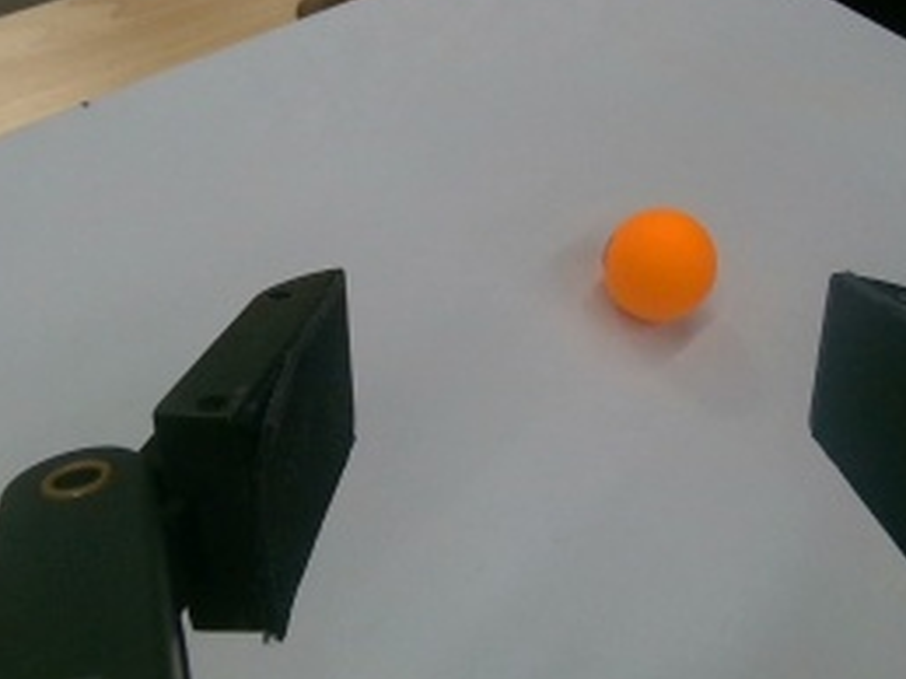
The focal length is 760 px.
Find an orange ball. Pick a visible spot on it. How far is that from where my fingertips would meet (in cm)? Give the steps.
Where the fingertips would meet: at (575, 328), depth ≈ 11.2 cm
Orange ball: at (659, 257), depth ≈ 26.0 cm
Ahead = object depth - fingertip depth = 26.0 - 11.2 = 14.8 cm
Right of the fingertips ≈ 4.2 cm
Down from the fingertips ≈ -2.2 cm
Distance = √(ahead² + right² + down²) = √(14.8² + 4.2² + (-2.2)²) = 15.5 cm
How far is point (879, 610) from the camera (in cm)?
23.0
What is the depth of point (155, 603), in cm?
5.4
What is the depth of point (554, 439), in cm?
24.6
